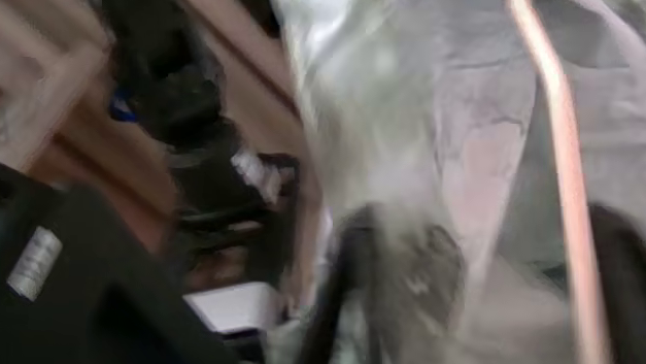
Pixel x=132, y=259 and pixel x=157, y=76: which one is nearer to the camera? pixel x=132, y=259
How far into the scene is pixel x=61, y=217, counting from the camera? (Unit: mm) Number only. 373
If I'm looking through this camera, how far away is pixel x=247, y=323? (Unit: mm) Number only. 581
